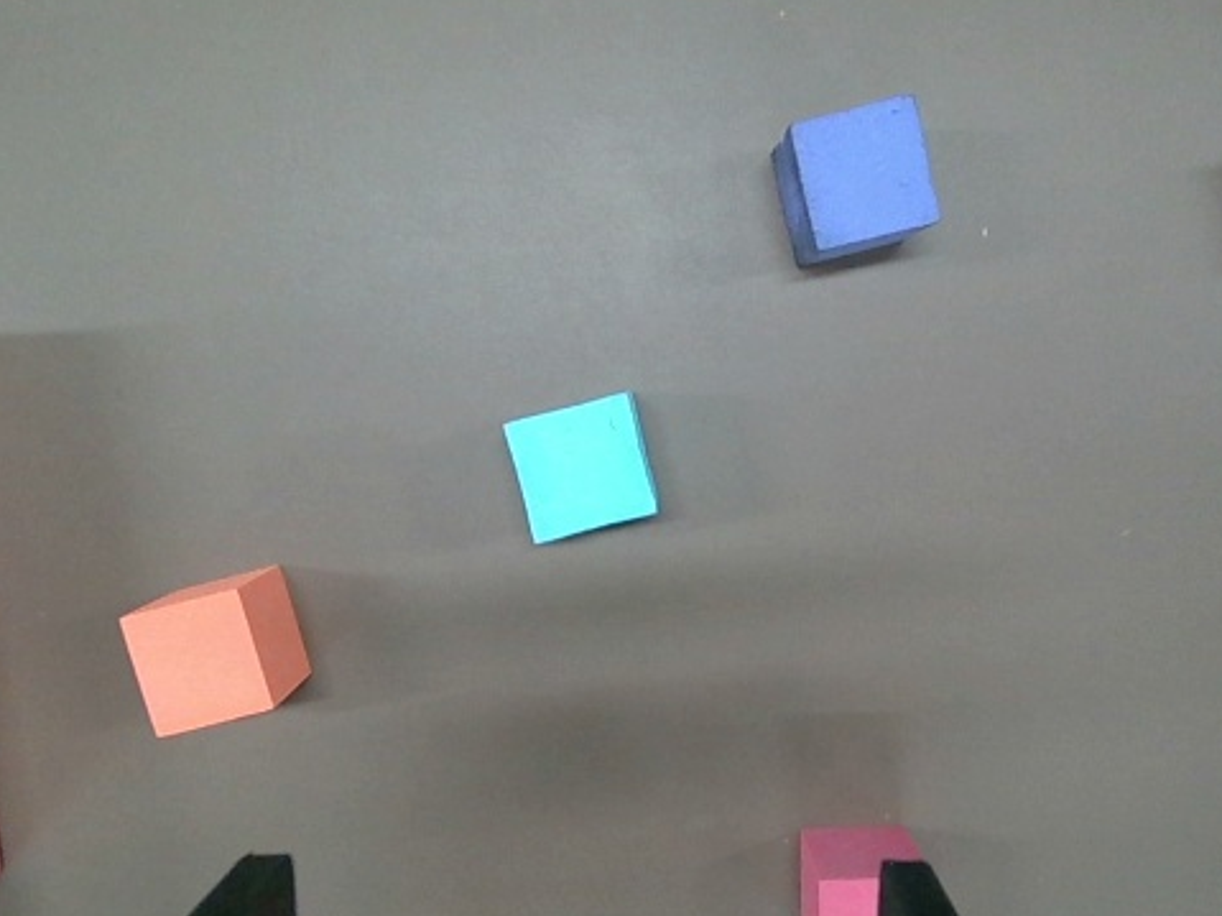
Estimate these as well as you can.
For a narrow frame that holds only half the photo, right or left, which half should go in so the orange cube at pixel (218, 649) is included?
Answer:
Left
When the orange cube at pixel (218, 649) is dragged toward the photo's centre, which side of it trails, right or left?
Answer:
Left
